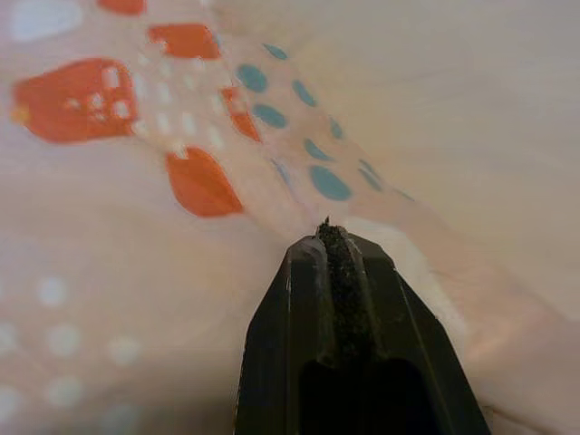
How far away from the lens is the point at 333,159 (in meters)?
0.14

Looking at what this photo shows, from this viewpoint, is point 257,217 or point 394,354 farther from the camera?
point 257,217

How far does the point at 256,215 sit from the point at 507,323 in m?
0.08

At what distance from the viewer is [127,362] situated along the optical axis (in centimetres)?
7.6

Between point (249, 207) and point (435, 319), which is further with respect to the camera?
point (249, 207)

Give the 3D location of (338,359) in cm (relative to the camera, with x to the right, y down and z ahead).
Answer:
(0.8, 2.5, 6.2)

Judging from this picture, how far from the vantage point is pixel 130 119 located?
0.383 feet

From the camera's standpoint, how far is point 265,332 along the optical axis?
0.07m

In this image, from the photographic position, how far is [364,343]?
6.4 centimetres

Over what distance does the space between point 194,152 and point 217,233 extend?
31 millimetres

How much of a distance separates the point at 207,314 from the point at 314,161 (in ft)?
0.23

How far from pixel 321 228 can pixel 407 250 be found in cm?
3.5

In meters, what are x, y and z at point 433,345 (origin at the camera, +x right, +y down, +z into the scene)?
(0.025, 0.023, 0.064)

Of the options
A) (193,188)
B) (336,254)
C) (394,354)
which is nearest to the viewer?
(394,354)

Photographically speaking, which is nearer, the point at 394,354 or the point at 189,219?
the point at 394,354

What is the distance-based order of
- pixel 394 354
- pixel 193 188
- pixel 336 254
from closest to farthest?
pixel 394 354, pixel 336 254, pixel 193 188

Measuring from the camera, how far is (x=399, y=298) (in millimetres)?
70

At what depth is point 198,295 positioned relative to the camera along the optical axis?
8.9cm

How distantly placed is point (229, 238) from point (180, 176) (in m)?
0.03

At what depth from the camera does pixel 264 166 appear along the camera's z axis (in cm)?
12.4

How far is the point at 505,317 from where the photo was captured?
101mm

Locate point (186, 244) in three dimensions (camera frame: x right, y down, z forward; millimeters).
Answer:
(-27, 8, 97)

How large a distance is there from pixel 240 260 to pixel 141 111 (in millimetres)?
61
